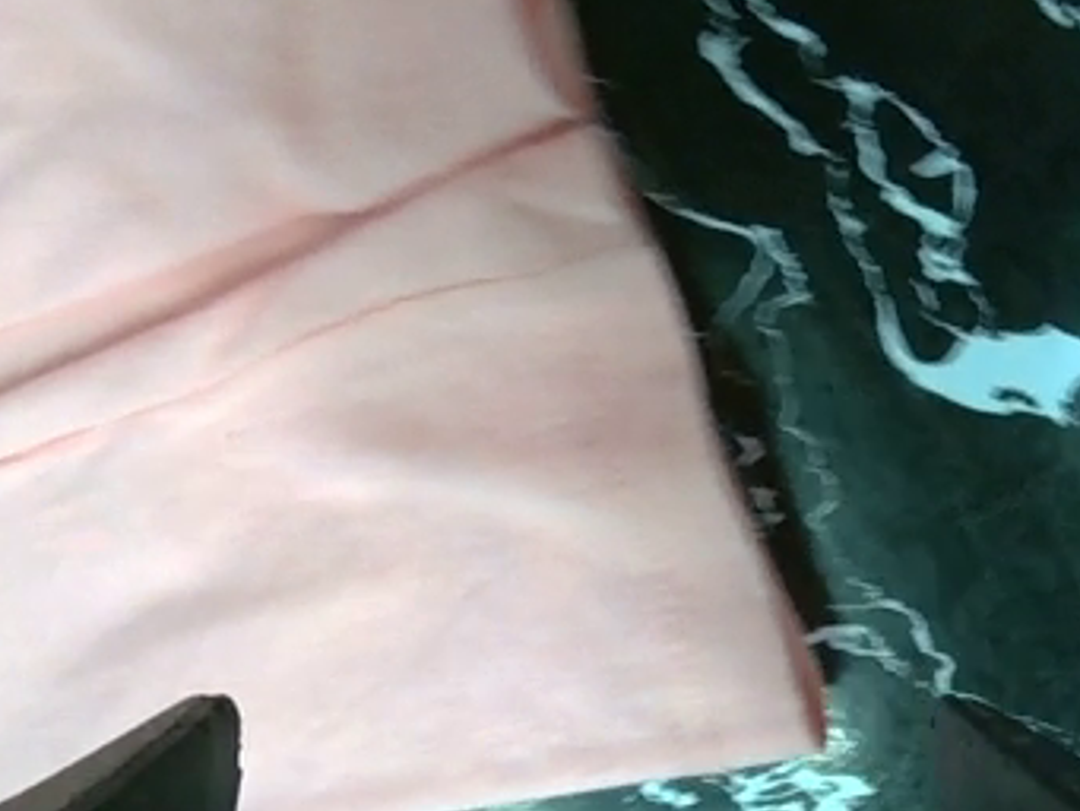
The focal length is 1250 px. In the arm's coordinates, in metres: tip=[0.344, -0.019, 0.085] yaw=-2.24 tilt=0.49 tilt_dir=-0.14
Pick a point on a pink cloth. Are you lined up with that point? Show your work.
Pink cloth: pixel (118, 289)
Spot straight below the gripper: (696, 493)
Offset right in the picture ≈ -0.106 m
Offset up in the picture ≈ 0.031 m
Picture right, in the arm's axes = (cos(yaw), sin(yaw)) = (cos(-2.24), sin(-2.24)) = (-0.620, -0.784)
Picture up, in the arm's axes = (-sin(yaw), cos(yaw)) = (0.784, -0.620)
Move = offset right * picture right + offset up * picture up = -0.106 * (-0.620, -0.784) + 0.031 * (0.784, -0.620) = (0.090, 0.064) m
New position = tip + move = (0.344, -0.019) + (0.090, 0.064) = (0.434, 0.045) m
Distance to move = sqrt(0.090^2 + 0.064^2) = 0.110 m
Lined up (within 0.02 m)? 0.110 >= 0.02, so no
